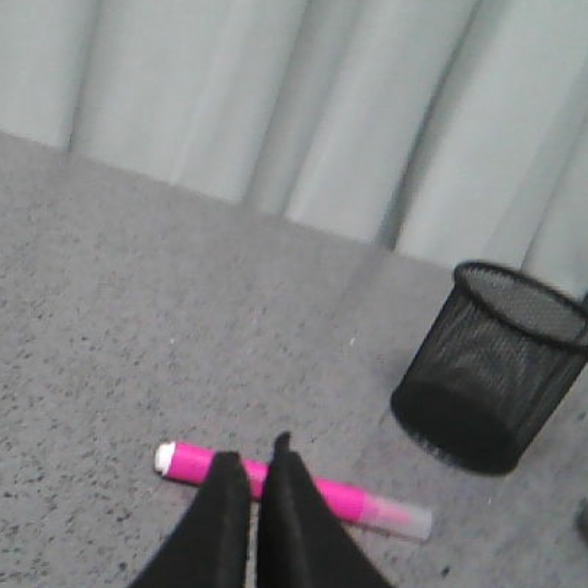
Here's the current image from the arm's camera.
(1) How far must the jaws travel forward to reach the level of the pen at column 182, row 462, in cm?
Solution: 17.2cm
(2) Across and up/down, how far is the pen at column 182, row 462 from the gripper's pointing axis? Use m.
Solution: left 0.031m, then down 0.105m
